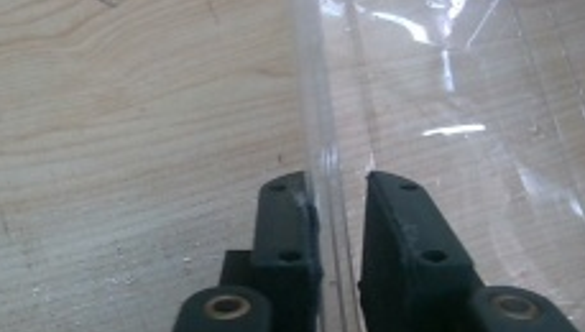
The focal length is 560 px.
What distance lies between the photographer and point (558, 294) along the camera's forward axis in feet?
0.486

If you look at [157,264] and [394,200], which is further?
[157,264]

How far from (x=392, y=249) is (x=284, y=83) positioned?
0.323 ft

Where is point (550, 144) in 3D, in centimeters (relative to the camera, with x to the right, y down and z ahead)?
(7.8, -0.6, 17.0)

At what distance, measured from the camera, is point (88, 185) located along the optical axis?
0.157 m

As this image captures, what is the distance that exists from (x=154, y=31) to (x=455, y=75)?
0.098m

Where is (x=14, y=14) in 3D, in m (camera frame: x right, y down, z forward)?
(-0.091, -0.050, 0.183)

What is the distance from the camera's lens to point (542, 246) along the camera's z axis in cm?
15.4

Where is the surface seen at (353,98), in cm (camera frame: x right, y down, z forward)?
(1.9, -2.1, 17.4)

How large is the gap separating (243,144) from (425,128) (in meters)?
0.055

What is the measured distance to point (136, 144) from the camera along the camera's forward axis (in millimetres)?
163

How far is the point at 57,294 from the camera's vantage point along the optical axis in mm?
142

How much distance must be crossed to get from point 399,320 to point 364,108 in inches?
3.96

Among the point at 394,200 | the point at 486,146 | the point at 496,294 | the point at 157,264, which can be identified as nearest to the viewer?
the point at 496,294

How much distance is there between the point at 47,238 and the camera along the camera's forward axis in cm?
14.9

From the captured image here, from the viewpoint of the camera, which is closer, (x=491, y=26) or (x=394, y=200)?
(x=394, y=200)

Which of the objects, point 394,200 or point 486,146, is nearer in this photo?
point 394,200

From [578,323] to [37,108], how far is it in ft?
0.543

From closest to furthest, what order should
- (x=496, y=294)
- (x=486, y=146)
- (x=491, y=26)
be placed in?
(x=496, y=294) → (x=486, y=146) → (x=491, y=26)

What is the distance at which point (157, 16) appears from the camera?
0.606ft

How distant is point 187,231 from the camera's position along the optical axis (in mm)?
152

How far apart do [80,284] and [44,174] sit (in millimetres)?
35

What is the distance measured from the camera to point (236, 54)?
179 mm
